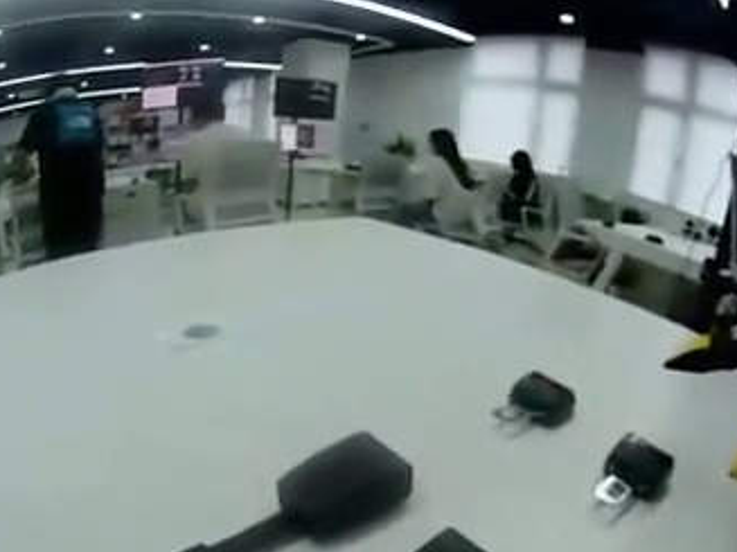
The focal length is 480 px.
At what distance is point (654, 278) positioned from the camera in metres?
2.578

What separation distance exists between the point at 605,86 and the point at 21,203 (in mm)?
5141

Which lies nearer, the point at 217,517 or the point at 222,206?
the point at 217,517

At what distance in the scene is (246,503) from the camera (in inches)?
10.30

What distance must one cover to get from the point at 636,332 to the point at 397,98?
6.145m

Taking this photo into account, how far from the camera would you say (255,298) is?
628mm

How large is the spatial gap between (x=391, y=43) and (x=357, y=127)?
1.342 meters

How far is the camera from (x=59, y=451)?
286mm

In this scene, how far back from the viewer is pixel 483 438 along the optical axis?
0.351 m

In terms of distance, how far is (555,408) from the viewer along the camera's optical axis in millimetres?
374

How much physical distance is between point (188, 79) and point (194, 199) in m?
1.584

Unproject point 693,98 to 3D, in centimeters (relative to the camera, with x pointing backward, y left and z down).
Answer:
(-376.7, -311.4, -200.9)

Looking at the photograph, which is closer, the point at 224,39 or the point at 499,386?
the point at 499,386

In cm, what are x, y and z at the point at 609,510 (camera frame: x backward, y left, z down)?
(-27.3, -17.1, 15.4)

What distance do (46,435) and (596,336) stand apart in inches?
25.54

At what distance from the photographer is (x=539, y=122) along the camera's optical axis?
16.357 ft

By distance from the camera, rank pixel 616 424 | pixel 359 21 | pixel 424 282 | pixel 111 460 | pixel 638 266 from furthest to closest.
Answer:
1. pixel 359 21
2. pixel 638 266
3. pixel 424 282
4. pixel 616 424
5. pixel 111 460

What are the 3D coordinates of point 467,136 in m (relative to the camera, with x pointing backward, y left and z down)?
(-5.613, -1.171, -1.746)

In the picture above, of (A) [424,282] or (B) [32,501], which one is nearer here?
(B) [32,501]

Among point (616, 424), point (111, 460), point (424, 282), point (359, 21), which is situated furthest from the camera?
point (359, 21)

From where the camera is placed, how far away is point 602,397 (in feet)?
1.423

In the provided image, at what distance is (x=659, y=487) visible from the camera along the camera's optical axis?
283 millimetres

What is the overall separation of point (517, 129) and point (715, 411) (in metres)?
5.255
